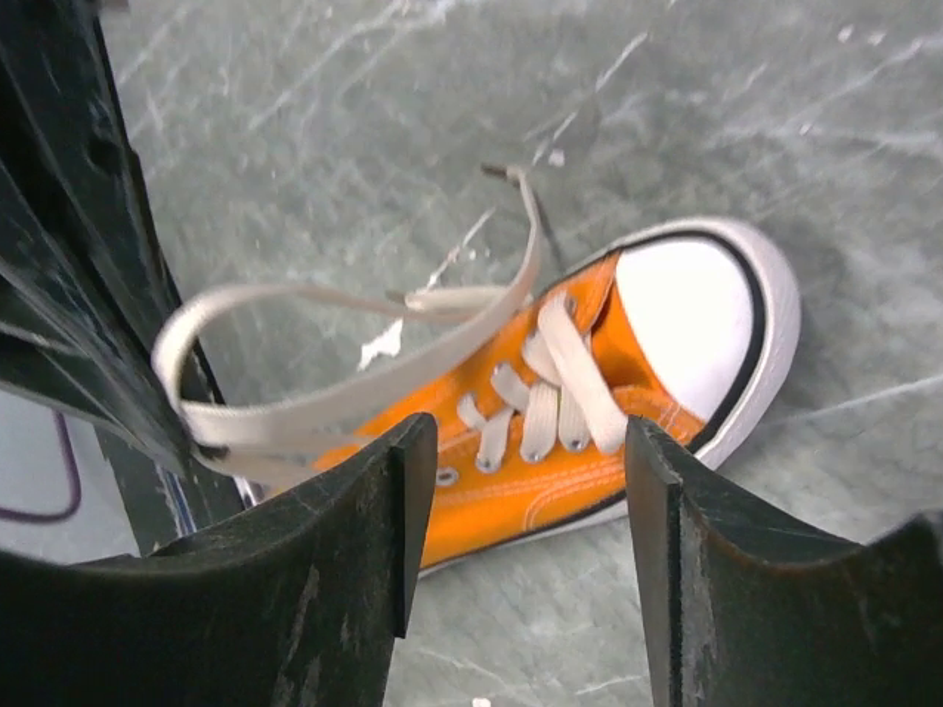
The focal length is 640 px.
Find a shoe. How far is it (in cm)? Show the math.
Pixel: (658, 339)
Opposite edges: (241, 475), (781, 253)
Apparent size = sqrt((781 - 241)^2 + (475 - 253)^2) = 584 px
Physical size: about 17.6 cm
Depth = focal length * physical size / apparent size = 640 * 17.6 / 584 = 19.3 cm
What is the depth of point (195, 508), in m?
0.401
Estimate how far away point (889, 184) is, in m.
0.216
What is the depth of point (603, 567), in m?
0.256
